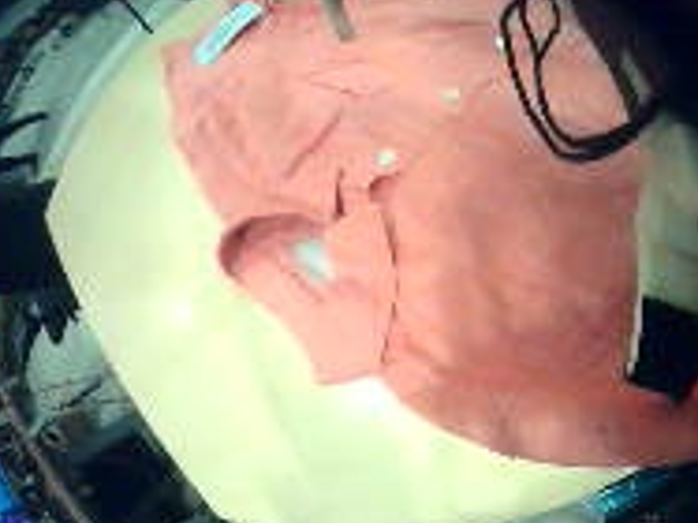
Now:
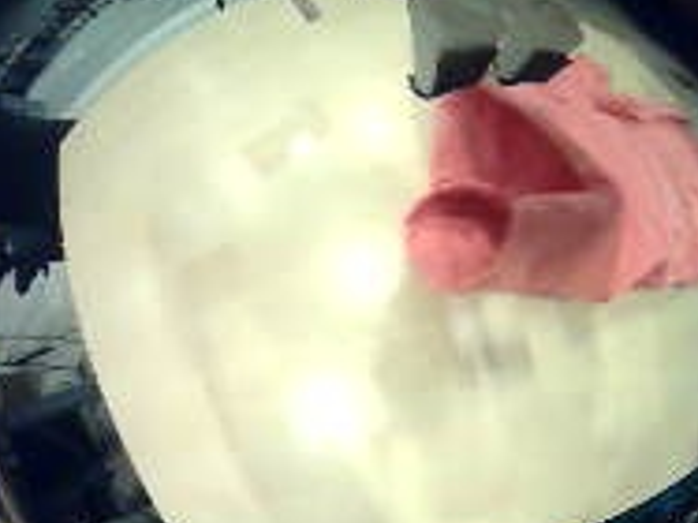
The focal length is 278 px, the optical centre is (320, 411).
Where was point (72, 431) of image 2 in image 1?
[139, 453]
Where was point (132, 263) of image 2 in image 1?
[141, 310]
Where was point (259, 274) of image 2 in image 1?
[243, 299]
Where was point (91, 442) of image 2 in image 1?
[156, 459]
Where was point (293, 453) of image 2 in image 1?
[310, 447]
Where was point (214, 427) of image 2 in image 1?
[242, 435]
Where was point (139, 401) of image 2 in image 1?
[179, 423]
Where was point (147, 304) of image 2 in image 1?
[163, 343]
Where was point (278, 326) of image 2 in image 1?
[269, 341]
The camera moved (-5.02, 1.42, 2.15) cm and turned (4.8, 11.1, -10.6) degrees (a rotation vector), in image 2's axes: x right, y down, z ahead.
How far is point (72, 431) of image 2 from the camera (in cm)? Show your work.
In image 1: (139, 453)
Lens distortion: too large to triangulate
Estimated depth ≈ 145.5 cm
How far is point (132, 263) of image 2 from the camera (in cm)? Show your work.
In image 1: (141, 310)
Lens distortion: too large to triangulate
Estimated depth ≈ 24.3 cm
